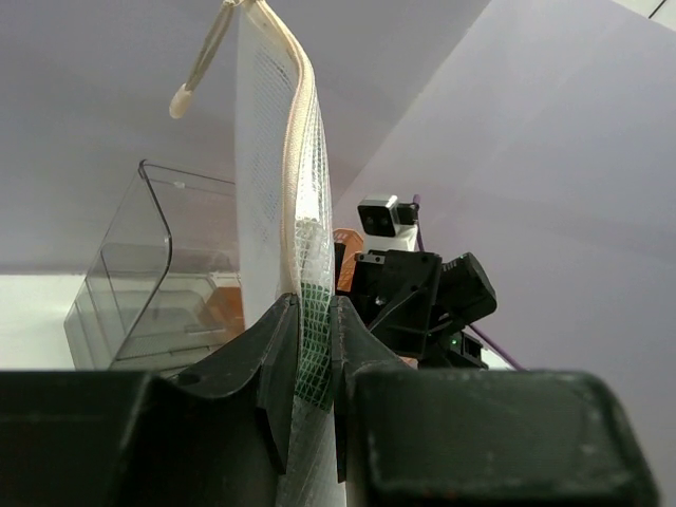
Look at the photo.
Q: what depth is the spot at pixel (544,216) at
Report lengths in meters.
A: 0.805
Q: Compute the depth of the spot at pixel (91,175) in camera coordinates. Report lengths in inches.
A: 25.9
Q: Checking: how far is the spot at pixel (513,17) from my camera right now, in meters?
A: 0.853
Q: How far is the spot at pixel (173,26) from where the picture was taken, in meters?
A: 0.572
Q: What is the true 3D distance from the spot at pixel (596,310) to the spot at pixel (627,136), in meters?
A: 0.312
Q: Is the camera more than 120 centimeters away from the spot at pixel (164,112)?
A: no
